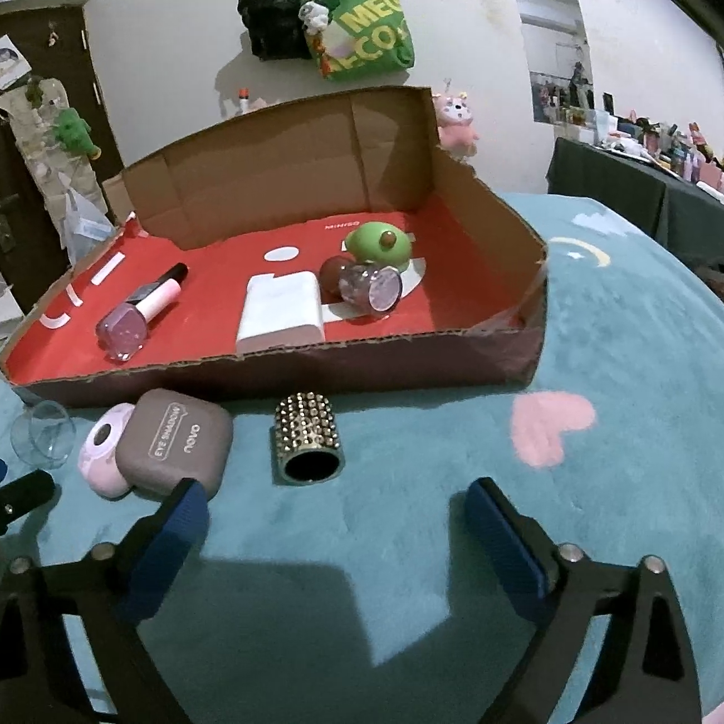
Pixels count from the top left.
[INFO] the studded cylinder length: 4 cm
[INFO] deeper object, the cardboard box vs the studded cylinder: the cardboard box
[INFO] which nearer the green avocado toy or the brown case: the brown case
